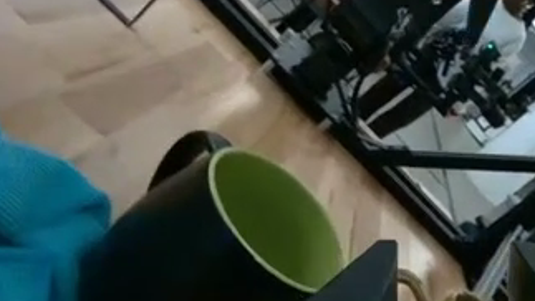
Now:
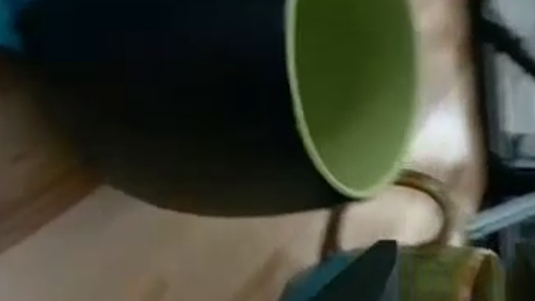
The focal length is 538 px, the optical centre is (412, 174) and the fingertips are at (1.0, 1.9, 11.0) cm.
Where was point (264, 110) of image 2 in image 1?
[237, 282]
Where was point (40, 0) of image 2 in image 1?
out of view
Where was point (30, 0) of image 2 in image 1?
out of view
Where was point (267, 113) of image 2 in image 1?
[240, 282]
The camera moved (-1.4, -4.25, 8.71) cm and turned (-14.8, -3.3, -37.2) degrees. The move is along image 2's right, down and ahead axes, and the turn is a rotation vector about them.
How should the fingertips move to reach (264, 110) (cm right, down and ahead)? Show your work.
Match in image 1: (237, 282)
Lens distortion: small
Corrected for the turn = (237, 282) rotated by (14.8, 3.3, 37.2) degrees = (282, 34)
Shift in y = 34 - 110 = -76 px
Pixels from centre = 34 - 174 = -140 px
Depth = (focal length * move down - pixels from centre * move ahead) / shift = (538 * (-4.25) - (-140) * 8.71) / (-76) = (-2286.5 - (-1219.4)) / (-76) = -1067.1 / (-76) = 14.0 cm
Right of the camera = (x - centre x) * depth / focal length = (264 - 412) * 14.0 / 538 = -3.9 cm
Down from the camera = (y - centre y) * depth / focal length = (110 - 174) * 14.0 / 538 = -1.7 cm
Offset = (right, down, depth) - fingertips = (-3.9, -1.7, 14.0) - (1.0, 1.9, 11.0) = (-4.9, -3.6, 3.0) cm
Would the fingertips close on that exact spot? no
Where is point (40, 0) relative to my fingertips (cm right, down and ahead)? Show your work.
Match in image 1: out of view, so can't triangulate
Depth: about 15.9 cm
Right of the camera: about -11.2 cm
Down from the camera: about -5.2 cm
Offset = (right, down, depth) - fingertips = (-11.2, -5.2, 15.9) - (1.0, 1.9, 11.0) = (-12.2, -7.1, 4.9) cm
Would the fingertips close on that exact spot? no
